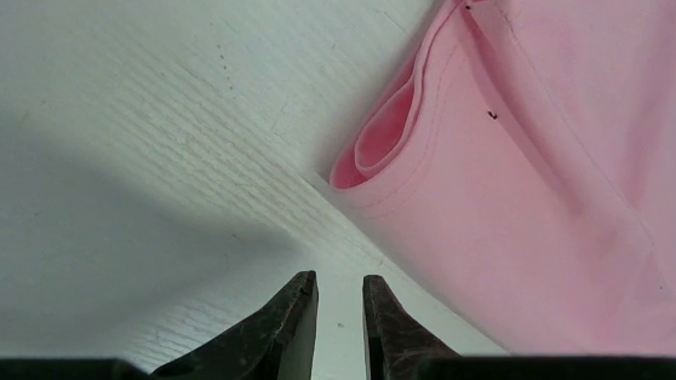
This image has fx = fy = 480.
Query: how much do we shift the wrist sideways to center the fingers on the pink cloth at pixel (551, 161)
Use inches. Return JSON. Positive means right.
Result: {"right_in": 3.8}
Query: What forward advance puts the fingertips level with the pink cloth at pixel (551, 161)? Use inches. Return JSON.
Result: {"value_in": 3.3}
